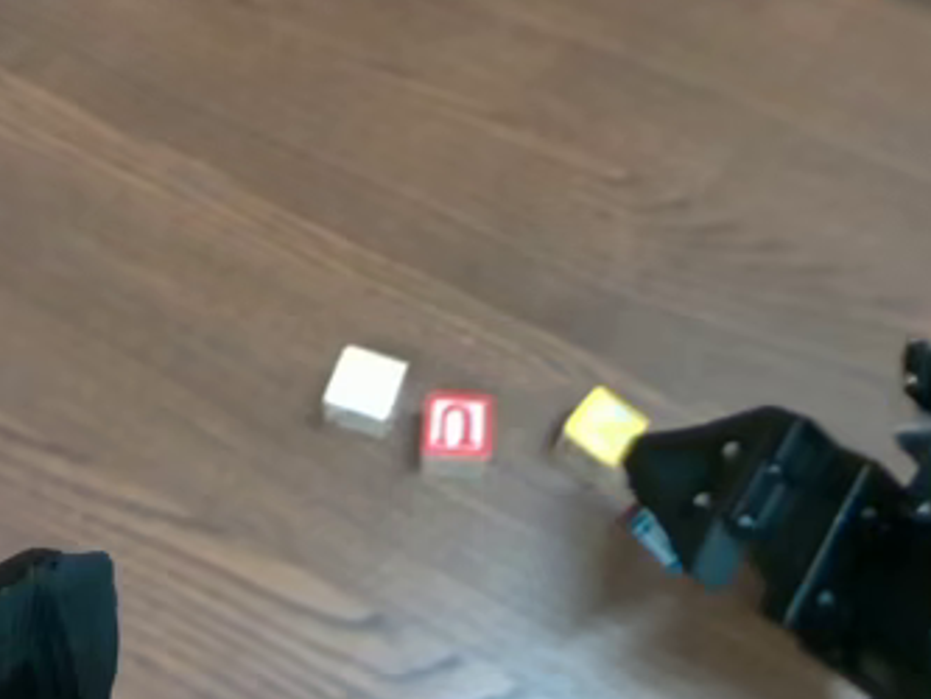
What distance is the yellow block at column 602, row 406 from the robot's fingertips, in metres? Answer in JSON.
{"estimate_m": 0.333}
Forward gap along the gripper's pointing direction between gripper tips and the red-marked cube at column 459, row 412, in metres? Answer in JSON.
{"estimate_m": 0.276}
side-to-side offset of the red-marked cube at column 459, row 412 from fingertips
I need it in metres. Answer in JSON. Count left as positive.
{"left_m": 0.031}
